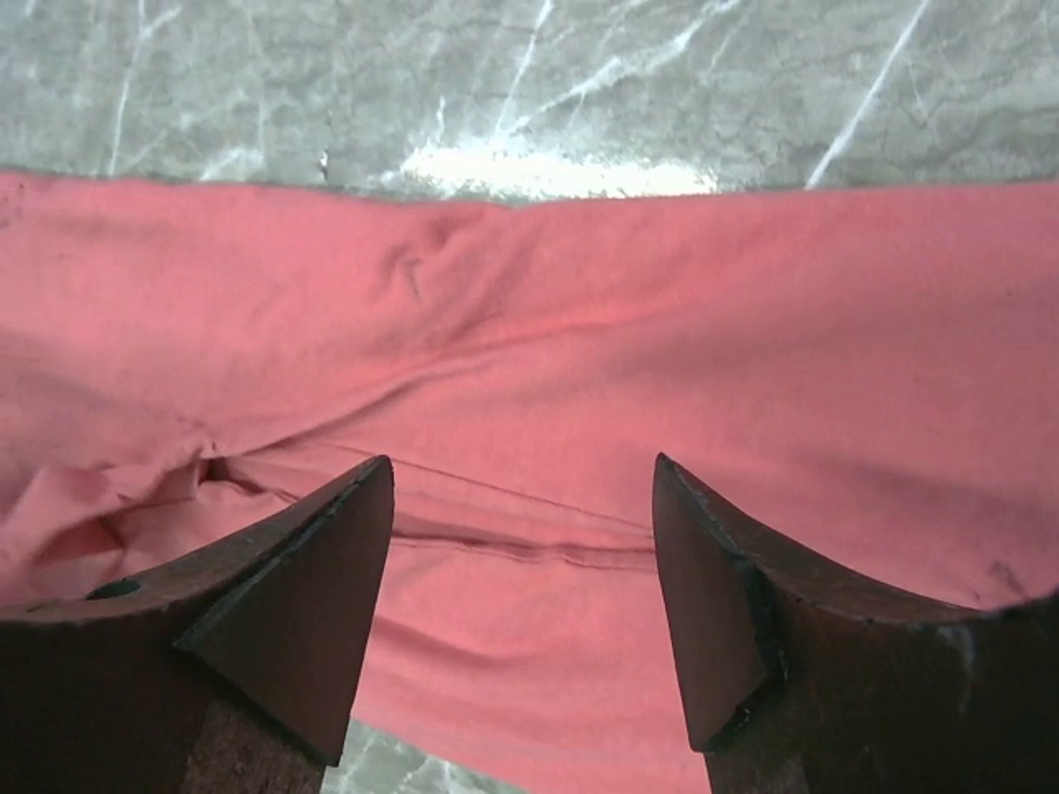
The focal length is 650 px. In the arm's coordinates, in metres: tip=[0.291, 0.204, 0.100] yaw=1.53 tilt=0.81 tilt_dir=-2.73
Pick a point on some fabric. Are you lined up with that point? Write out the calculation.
Fabric: pixel (839, 354)
Going straight down, the gripper lands at: (634, 409)
Error right in the picture ≈ 0.064 m
Error up in the picture ≈ 0.022 m
Picture right, in the arm's axes = (cos(yaw), sin(yaw)) = (cos(1.53), sin(1.53)) = (0.041, 0.999)
Picture up, in the arm's axes = (-sin(yaw), cos(yaw)) = (-0.999, 0.041)
Move = error right · picture right + error up · picture up = 0.064 · (0.041, 0.999) + 0.022 · (-0.999, 0.041) = (-0.019, 0.065) m
New position = tip + move = (0.291, 0.204) + (-0.019, 0.065) = (0.272, 0.269) m
Length of the move = √((-0.019)² + 0.065²) = 0.068 m
Lined up (within 0.02 m)? 0.068 ≥ 0.02, so no
